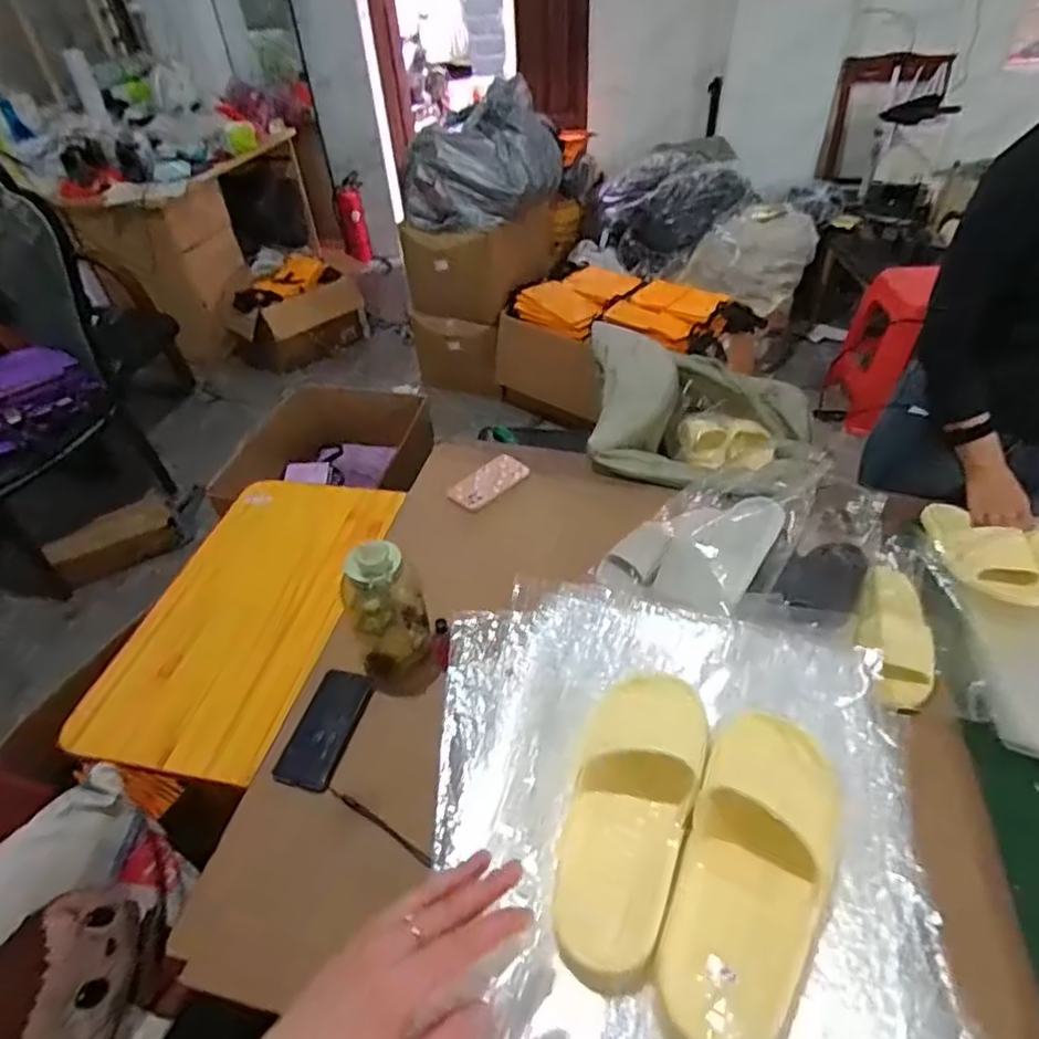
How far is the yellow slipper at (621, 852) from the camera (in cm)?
49.7
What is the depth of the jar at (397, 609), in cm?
86.1
